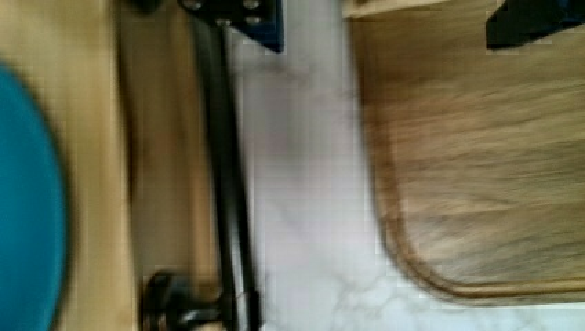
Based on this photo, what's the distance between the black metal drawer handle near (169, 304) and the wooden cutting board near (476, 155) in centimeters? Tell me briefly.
roughly 22.5cm
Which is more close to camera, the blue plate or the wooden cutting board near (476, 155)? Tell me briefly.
Looks like the blue plate.
